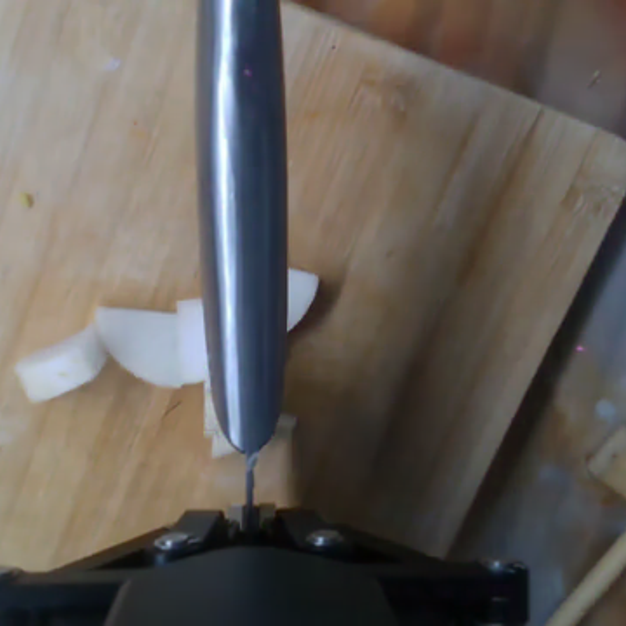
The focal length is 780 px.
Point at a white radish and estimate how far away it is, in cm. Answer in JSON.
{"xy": [63, 366], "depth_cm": 27.0}
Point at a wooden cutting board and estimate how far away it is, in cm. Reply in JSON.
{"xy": [458, 188], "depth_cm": 27.0}
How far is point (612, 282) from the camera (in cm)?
29.0
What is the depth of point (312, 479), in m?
0.291
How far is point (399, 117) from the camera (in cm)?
26.7
